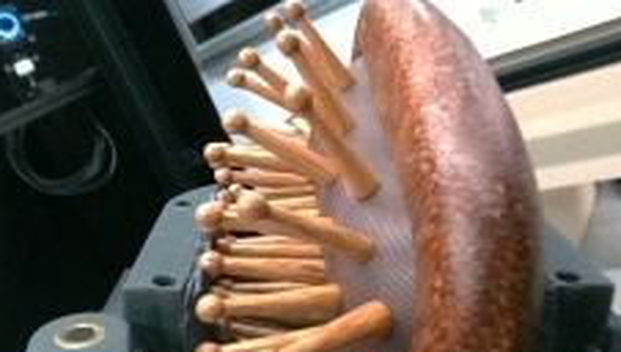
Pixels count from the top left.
- Next: point (122, 108) or the brush at (454, 240), which is closer to the camera? Answer in a sentence.
- Comparing point (122, 108) with the brush at (454, 240), the nearer to the camera is the brush at (454, 240).
- Next: point (509, 312) or point (386, 210), which is closer to the camera? Answer in a sentence.
- Comparing point (509, 312) with point (386, 210), the nearer to the camera is point (509, 312).
- Next: point (108, 232) or point (589, 34), which is closer to the camera? Answer in a sentence.
- Comparing point (108, 232) with point (589, 34), the nearer to the camera is point (589, 34).
- Next: point (449, 103) or point (125, 34), which is closer to the camera? Answer in a sentence.
- Comparing point (449, 103) with point (125, 34), the nearer to the camera is point (449, 103).
